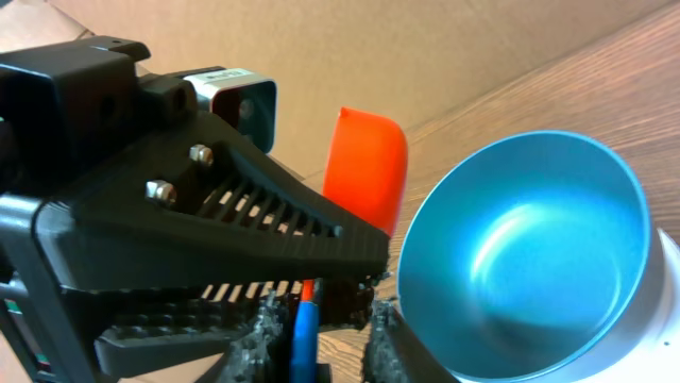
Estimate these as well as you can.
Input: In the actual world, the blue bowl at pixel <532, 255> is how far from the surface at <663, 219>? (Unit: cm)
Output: approx. 8.7 centimetres
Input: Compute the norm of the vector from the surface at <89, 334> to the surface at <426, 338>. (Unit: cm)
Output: approx. 20.3 centimetres
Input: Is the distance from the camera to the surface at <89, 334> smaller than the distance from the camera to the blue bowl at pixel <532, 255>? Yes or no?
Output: yes
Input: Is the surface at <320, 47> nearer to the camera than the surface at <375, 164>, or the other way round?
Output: the surface at <375, 164>
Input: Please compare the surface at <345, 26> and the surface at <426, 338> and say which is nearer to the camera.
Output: the surface at <426, 338>
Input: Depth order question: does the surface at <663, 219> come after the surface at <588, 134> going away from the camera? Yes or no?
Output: no
